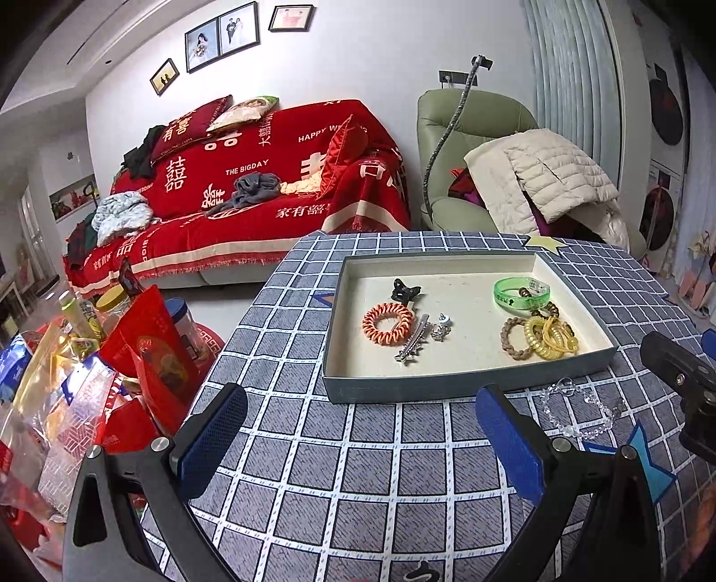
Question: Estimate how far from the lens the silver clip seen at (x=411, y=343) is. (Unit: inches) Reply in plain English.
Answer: Looking through the camera, the silver clip seen at (x=411, y=343) is about 10.3in away.

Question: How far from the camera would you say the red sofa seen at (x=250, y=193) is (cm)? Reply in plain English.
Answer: The red sofa seen at (x=250, y=193) appears at a camera distance of 124.9cm.

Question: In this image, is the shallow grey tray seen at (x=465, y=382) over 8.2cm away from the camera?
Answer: yes

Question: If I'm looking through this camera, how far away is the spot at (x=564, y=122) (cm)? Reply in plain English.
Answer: Along the camera's viewing axis, the spot at (x=564, y=122) is 97.2cm out.

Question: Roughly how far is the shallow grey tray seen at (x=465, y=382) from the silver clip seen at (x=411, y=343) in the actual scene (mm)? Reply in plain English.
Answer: The distance separating the shallow grey tray seen at (x=465, y=382) and the silver clip seen at (x=411, y=343) is roughly 73mm.

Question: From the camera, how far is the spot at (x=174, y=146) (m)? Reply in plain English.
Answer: The distance between the lens and the spot at (x=174, y=146) is 1.377m.

